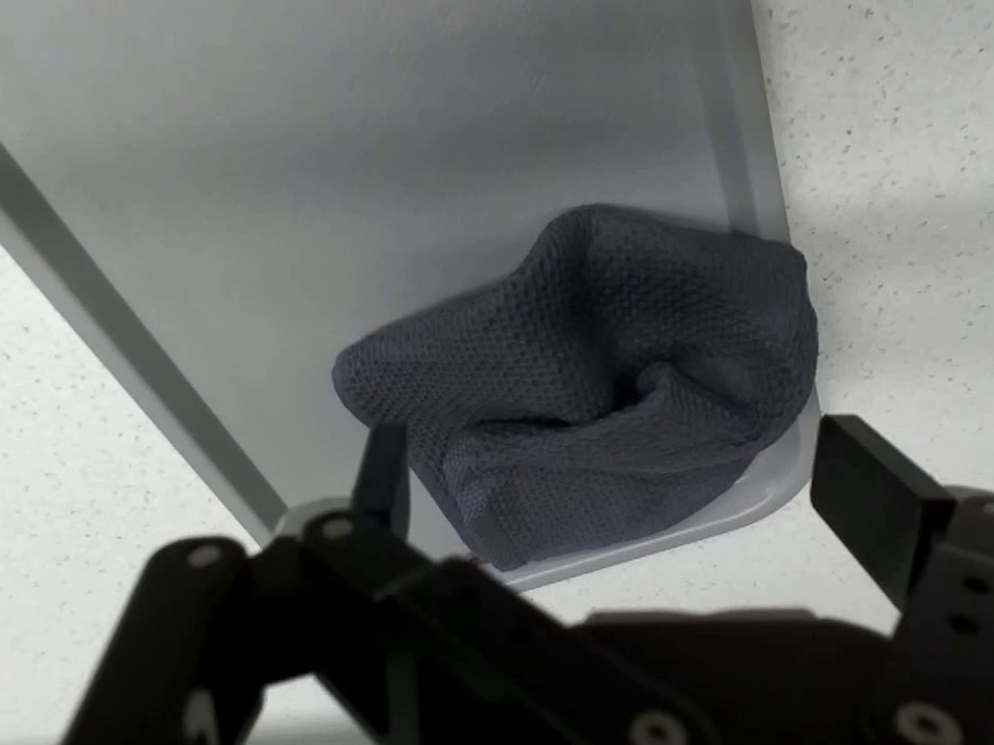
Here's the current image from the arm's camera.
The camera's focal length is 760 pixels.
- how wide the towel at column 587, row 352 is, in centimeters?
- about 20.9 centimeters
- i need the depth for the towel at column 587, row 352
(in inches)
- about 13.4 inches
